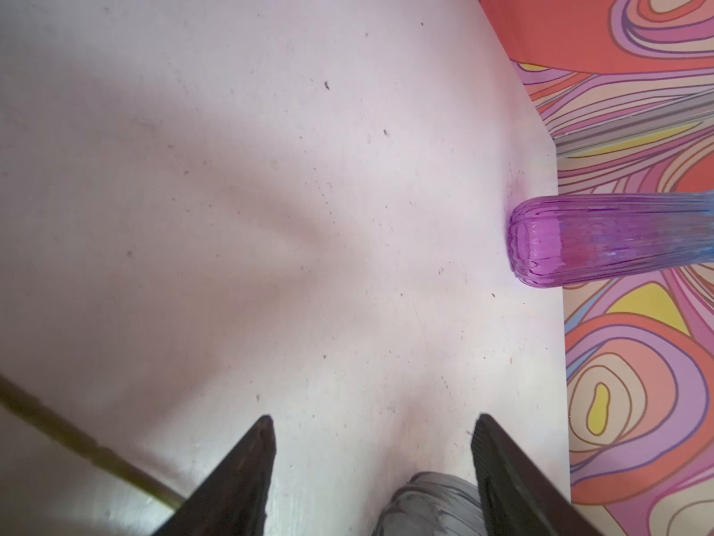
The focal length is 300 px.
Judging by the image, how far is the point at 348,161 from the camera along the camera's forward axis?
16.9cm

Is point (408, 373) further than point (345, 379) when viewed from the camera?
Yes

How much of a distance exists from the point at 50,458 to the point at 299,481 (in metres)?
0.088

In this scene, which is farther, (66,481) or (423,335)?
(423,335)

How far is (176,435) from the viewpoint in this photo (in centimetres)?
10.6

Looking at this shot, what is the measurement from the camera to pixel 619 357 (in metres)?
0.545

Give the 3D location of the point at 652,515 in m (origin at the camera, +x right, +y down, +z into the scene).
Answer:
(0.513, 0.401, 0.492)

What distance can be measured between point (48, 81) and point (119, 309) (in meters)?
0.063

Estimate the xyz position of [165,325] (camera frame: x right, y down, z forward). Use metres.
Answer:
(-0.064, 0.018, 0.105)

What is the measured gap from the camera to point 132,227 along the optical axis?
10.0cm

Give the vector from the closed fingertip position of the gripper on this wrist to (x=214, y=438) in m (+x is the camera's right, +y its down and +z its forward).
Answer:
(-0.057, 0.009, 0.020)

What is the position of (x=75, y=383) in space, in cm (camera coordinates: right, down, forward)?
(-7.9, 3.0, 9.0)

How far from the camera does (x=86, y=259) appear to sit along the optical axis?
0.092 meters

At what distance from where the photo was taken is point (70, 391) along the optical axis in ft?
0.292

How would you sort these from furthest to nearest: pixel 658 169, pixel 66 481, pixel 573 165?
pixel 573 165 > pixel 658 169 > pixel 66 481

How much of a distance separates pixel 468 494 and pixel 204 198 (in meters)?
0.192

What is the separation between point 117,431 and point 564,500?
0.393 feet

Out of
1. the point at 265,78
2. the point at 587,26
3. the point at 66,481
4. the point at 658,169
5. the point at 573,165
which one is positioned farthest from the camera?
the point at 573,165

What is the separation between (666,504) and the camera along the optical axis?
1.583 feet

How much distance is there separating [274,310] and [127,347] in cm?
5.0

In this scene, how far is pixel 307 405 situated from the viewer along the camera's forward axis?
0.143 meters

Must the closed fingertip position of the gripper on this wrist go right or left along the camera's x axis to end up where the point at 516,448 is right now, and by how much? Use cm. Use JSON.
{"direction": "right", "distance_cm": 3.5}

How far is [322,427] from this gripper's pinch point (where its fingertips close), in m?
0.063

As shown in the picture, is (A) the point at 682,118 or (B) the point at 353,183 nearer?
(B) the point at 353,183

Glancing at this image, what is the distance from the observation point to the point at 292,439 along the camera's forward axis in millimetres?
137

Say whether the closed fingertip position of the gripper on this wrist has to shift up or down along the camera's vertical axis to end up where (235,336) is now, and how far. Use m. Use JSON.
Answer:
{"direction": "up", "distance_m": 0.025}

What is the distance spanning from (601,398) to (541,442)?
0.256 meters
